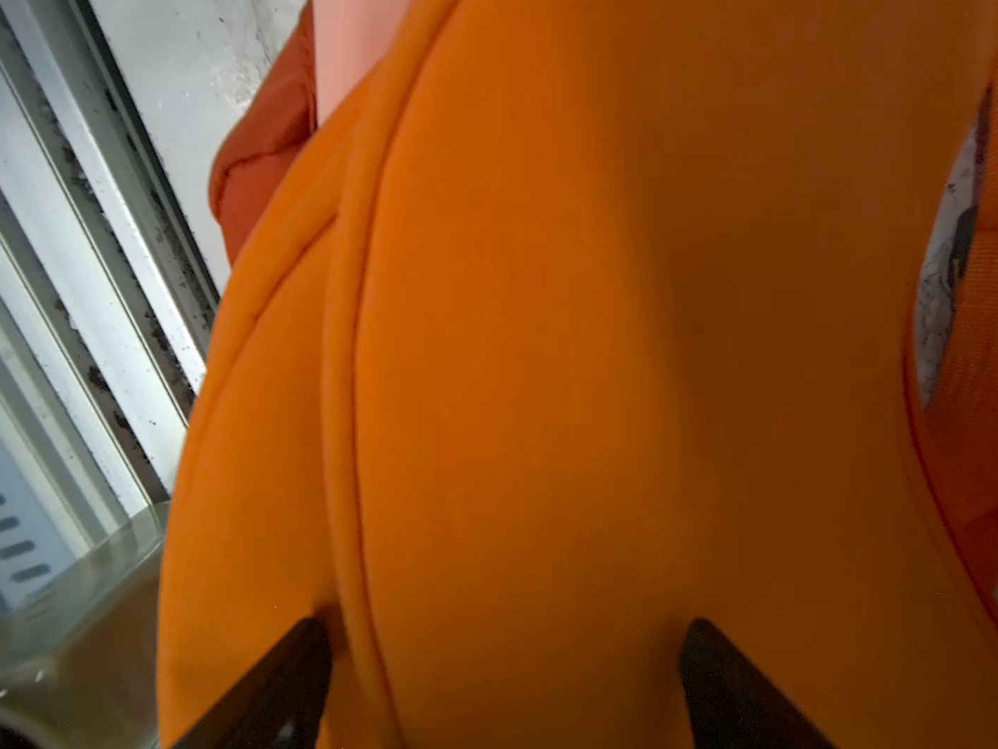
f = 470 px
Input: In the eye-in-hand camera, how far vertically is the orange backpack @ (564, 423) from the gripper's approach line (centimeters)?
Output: up 4.8
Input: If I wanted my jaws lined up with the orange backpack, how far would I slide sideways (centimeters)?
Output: right 0.8
